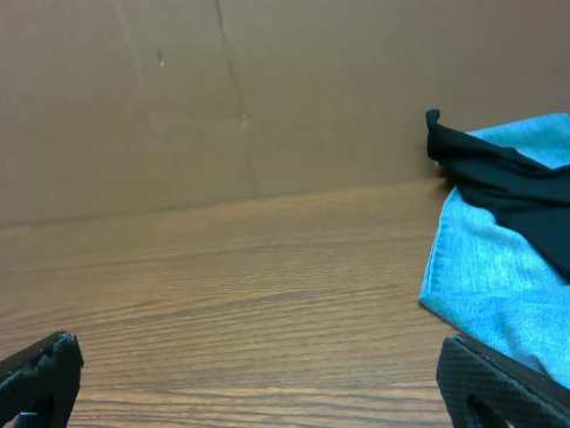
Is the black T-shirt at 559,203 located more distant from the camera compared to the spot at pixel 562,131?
Nope.
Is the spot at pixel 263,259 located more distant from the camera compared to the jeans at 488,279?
Yep.
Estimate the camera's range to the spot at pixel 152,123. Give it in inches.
23.5 inches.
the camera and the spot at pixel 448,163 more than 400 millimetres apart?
Yep.
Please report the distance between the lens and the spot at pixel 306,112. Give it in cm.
57.8 centimetres.
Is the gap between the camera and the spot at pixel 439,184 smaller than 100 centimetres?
Yep.
